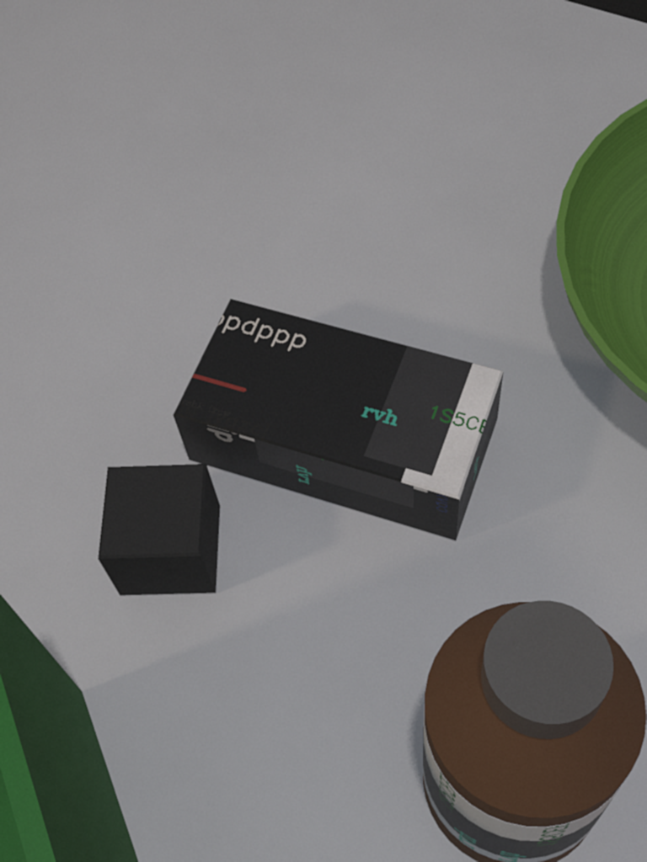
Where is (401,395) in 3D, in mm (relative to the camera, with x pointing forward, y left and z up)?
(404, -27, 13)

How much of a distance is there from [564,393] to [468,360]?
1.55 inches

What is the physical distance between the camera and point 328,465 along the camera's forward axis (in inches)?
15.65

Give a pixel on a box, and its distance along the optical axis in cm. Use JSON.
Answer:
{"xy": [341, 417], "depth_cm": 40.2}

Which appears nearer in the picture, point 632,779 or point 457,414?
point 632,779

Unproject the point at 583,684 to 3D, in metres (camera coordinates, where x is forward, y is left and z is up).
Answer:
(0.266, -0.060, -0.059)

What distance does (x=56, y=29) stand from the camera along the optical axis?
563 mm

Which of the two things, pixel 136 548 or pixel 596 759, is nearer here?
pixel 596 759

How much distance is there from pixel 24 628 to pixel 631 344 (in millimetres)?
245

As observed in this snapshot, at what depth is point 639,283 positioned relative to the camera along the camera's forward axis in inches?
17.95

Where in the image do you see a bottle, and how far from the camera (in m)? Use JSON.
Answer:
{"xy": [528, 731], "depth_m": 0.271}

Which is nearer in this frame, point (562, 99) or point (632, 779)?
point (632, 779)

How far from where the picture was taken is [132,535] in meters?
0.385

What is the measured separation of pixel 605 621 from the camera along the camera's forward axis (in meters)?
0.395

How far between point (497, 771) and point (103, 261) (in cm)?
29.2

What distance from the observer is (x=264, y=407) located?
1.331 ft

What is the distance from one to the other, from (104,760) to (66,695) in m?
0.038

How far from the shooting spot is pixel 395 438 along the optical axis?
396 mm

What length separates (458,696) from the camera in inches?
11.44
